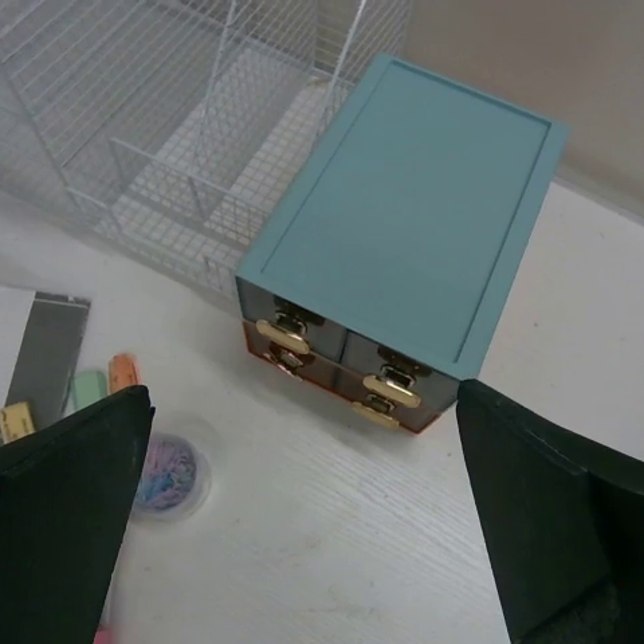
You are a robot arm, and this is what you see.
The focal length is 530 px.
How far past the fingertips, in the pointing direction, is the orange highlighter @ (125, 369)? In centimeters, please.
17.8 centimeters in the pointing direction.
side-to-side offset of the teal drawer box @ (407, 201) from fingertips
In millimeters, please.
65 millimeters to the right, roughly.
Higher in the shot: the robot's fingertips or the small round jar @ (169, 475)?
In the shot, the robot's fingertips appear higher than the small round jar @ (169, 475).
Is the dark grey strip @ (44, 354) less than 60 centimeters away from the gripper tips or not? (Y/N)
Y
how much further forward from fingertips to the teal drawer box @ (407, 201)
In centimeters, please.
It's 22.0 centimeters.
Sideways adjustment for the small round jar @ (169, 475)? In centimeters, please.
10.5 centimeters to the left or so.
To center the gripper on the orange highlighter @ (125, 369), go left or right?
Left.
